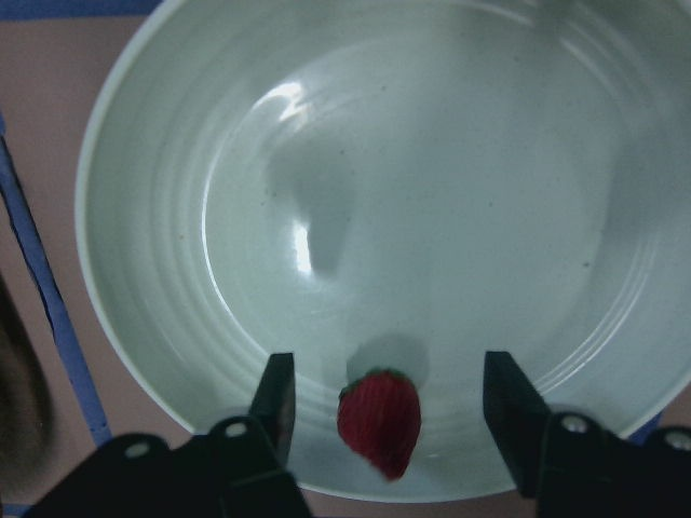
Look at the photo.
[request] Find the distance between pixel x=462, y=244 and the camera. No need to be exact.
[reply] 7 inches
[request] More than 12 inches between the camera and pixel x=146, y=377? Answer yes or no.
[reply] no
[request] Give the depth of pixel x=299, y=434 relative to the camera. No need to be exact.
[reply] 8 inches
